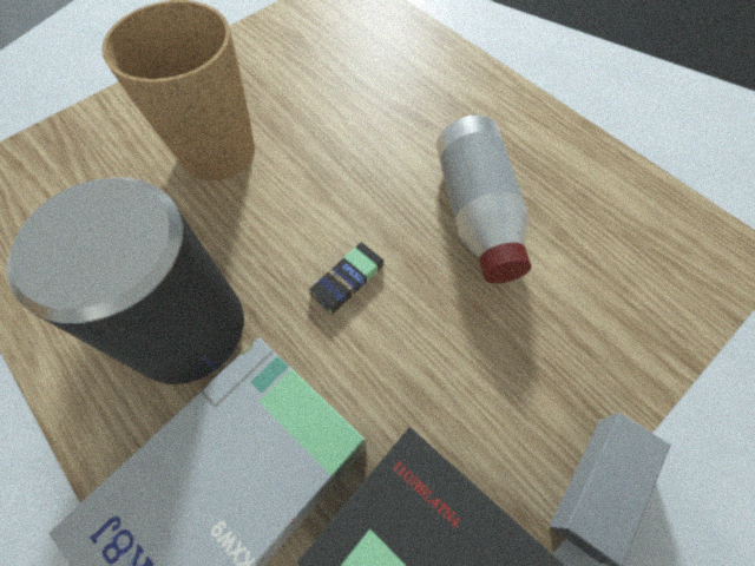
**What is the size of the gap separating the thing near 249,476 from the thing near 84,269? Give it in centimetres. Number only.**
1.6

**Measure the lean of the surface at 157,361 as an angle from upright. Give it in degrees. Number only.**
0

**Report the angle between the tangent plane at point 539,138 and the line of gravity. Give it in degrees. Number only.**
90

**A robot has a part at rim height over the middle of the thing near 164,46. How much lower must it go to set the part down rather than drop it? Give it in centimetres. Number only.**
9.3

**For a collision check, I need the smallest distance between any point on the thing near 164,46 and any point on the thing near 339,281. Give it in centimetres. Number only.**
11.6

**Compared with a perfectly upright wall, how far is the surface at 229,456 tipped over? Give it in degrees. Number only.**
90

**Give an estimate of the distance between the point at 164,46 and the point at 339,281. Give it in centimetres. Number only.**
20.2

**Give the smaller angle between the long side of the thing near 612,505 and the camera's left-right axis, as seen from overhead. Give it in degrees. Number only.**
55

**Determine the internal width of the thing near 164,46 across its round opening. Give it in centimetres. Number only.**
7.1

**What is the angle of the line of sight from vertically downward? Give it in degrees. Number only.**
27

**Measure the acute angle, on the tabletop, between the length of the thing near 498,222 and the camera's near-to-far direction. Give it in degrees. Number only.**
7

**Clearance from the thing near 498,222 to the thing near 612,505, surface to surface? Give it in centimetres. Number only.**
9.4

